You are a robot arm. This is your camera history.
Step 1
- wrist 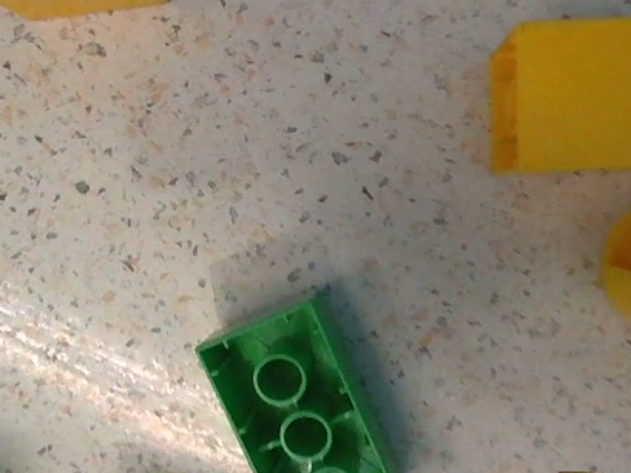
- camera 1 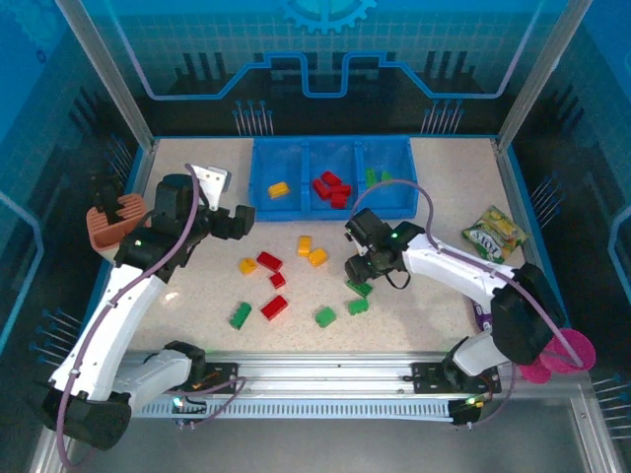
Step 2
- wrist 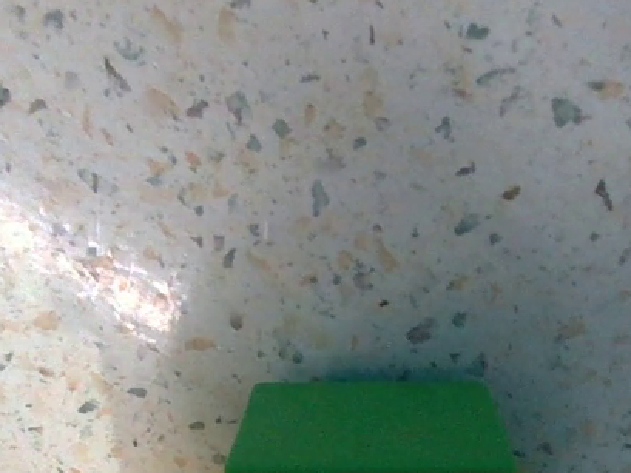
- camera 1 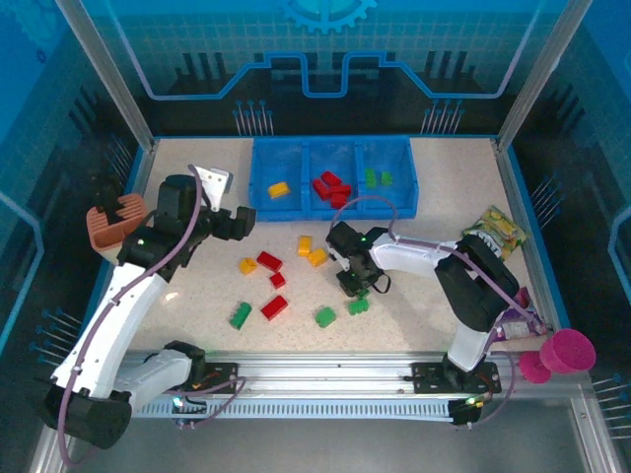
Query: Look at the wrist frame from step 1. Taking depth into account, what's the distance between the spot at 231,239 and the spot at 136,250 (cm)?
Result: 3 centimeters
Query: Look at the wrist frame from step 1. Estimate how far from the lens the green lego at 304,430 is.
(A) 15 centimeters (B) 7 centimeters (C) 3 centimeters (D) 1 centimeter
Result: A
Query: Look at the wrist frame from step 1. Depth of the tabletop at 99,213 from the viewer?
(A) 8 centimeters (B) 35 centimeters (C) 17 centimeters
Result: C
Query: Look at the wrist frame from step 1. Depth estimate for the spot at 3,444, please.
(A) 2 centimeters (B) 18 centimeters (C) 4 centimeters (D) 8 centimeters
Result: B
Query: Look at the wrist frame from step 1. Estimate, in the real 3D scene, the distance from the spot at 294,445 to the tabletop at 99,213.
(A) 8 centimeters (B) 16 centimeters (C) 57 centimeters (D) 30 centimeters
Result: A
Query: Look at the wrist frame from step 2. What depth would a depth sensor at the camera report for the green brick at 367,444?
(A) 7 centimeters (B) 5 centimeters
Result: A
